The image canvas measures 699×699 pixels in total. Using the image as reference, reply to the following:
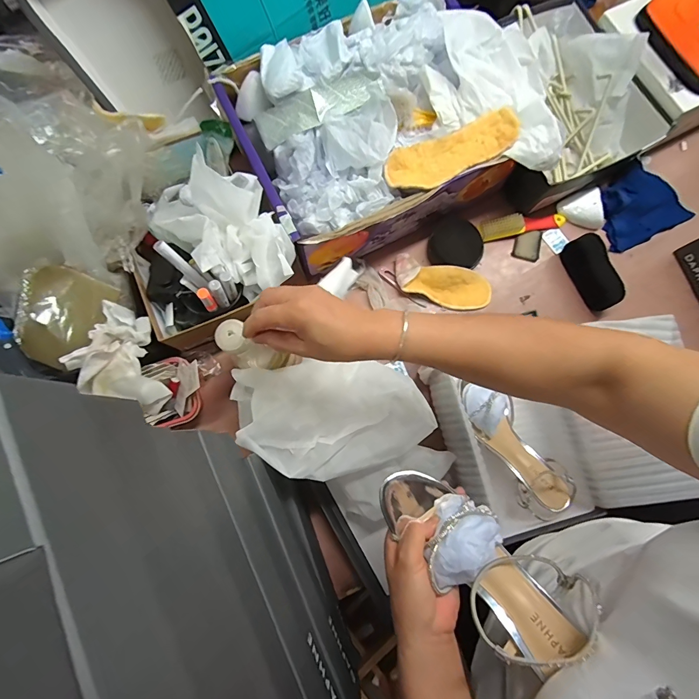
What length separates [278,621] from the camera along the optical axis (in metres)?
0.286

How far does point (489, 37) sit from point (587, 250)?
0.342 m

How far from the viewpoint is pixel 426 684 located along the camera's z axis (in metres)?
0.302

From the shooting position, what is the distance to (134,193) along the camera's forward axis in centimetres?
46.1

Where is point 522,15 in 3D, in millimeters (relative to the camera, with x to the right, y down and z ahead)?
(299, -577, 619)

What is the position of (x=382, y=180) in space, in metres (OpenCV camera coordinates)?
(0.046, -0.237, 0.502)

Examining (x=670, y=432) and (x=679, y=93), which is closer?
(x=670, y=432)

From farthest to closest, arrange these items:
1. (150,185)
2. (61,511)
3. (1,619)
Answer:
(150,185)
(61,511)
(1,619)

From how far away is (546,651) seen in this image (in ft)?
0.963

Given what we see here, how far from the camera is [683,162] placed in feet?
2.312

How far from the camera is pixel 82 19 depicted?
1.534ft

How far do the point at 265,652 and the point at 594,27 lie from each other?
989 mm

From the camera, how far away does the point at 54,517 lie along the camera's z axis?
0.120m

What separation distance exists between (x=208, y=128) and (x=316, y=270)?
0.875 feet

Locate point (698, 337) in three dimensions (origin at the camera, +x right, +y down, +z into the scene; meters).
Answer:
(0.698, -0.024, 0.717)

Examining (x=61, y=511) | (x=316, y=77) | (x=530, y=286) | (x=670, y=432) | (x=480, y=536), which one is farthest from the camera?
(x=530, y=286)

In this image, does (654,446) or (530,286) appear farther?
(530,286)

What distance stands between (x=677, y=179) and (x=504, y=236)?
43.1 centimetres

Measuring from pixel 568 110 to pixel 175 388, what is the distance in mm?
839

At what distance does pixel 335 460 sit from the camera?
441 millimetres

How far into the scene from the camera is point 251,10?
19.45 inches

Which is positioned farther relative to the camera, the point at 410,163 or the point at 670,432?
the point at 410,163

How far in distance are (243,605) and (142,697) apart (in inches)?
4.76
